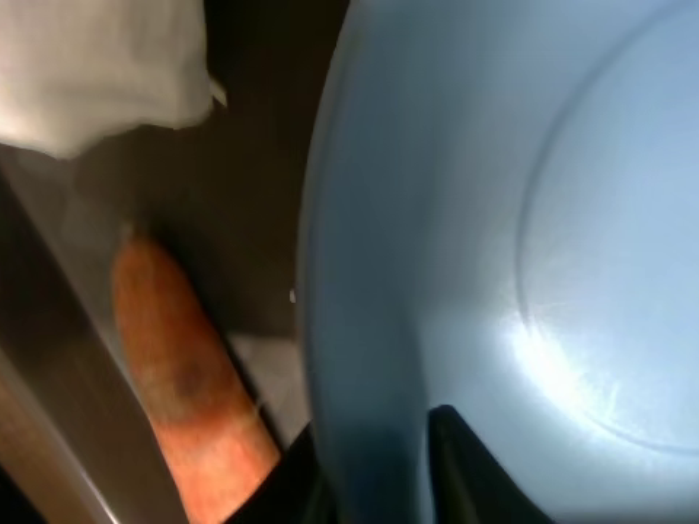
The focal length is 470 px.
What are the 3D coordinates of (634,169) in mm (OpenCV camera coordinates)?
(57, -19, 90)

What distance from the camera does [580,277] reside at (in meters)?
0.098

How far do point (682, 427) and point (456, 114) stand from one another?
0.314 ft

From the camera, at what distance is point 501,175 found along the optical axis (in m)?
0.091

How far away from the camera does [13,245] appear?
112mm

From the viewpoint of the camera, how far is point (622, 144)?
8.9cm

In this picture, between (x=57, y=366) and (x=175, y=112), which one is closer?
(x=175, y=112)

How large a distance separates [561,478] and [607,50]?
0.318ft

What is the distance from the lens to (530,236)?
3.76 inches

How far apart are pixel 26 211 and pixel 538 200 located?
0.362ft

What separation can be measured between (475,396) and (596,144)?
0.189 feet

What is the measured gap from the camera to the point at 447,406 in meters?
0.090

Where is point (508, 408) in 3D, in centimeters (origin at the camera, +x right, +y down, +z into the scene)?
(3.6, 3.3, 10.4)

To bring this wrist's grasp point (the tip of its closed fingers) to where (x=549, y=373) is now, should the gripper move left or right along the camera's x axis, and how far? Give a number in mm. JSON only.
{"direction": "right", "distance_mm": 39}

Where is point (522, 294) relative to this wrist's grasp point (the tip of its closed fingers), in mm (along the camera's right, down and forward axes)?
(31, -27, 4)

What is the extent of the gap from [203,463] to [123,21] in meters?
0.087

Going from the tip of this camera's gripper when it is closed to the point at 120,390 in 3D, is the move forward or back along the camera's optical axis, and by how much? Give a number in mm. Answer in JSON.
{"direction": "forward", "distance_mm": 26}

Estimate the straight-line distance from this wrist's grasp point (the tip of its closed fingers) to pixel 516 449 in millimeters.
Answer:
36

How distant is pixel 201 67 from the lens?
0.093 metres

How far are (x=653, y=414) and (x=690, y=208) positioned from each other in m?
0.051

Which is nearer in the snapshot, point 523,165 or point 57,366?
point 523,165

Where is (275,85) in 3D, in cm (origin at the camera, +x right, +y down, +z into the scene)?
(-1.5, -3.7, 9.9)

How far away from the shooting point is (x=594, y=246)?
0.096 meters

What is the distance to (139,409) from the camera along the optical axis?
12.2cm

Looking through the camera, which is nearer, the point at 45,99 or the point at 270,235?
the point at 45,99
